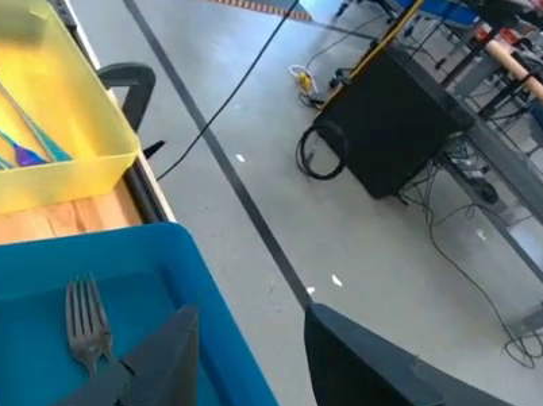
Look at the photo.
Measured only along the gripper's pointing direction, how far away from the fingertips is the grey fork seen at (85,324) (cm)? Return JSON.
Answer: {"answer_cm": 22.2}
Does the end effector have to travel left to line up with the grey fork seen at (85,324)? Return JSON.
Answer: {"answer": true}
